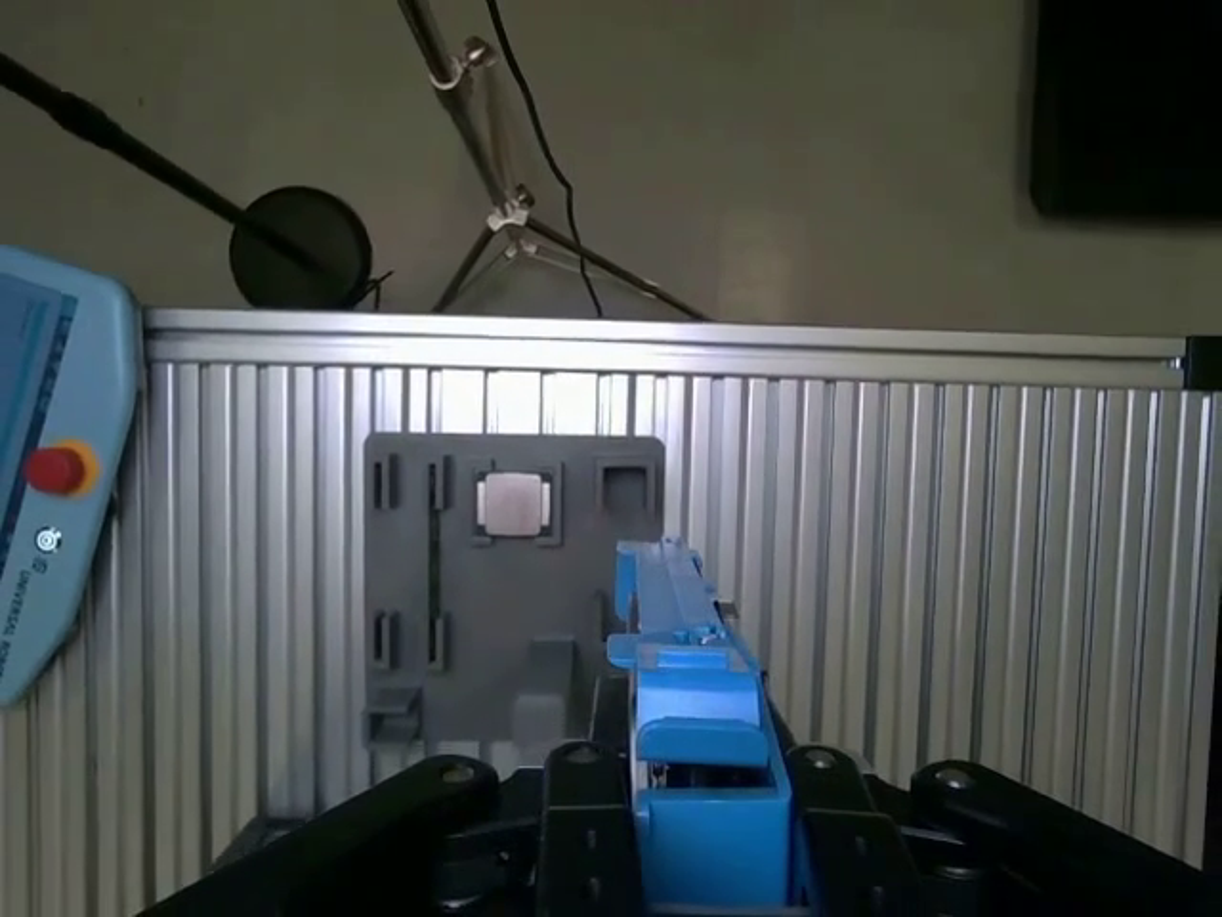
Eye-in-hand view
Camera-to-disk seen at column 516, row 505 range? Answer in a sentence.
The camera's distance to the disk seen at column 516, row 505 comes out to 20.1 inches.
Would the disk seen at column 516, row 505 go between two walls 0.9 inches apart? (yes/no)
No.
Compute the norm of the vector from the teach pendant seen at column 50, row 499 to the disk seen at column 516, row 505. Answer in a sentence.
The teach pendant seen at column 50, row 499 and the disk seen at column 516, row 505 sit about 11.7 inches from each other.
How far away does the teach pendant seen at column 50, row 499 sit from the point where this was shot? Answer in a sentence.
In this image, the depth of the teach pendant seen at column 50, row 499 is roughly 18.9 inches.
